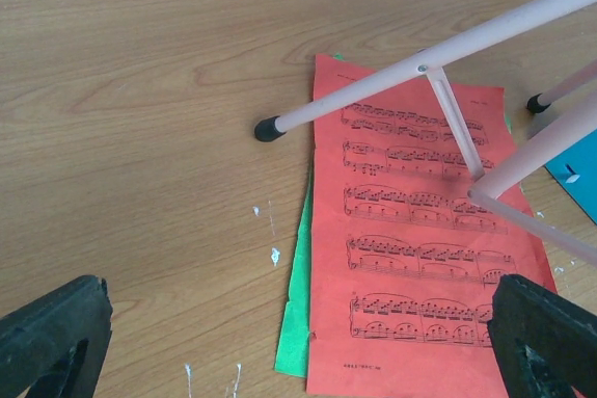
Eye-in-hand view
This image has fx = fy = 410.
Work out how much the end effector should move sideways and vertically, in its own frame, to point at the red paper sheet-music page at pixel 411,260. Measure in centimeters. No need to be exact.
right by 9 cm; down by 14 cm
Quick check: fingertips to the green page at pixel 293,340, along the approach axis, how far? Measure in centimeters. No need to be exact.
12 cm
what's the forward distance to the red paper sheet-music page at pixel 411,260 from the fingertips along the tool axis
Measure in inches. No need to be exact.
7 in
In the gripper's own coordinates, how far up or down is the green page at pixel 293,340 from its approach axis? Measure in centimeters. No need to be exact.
down by 16 cm
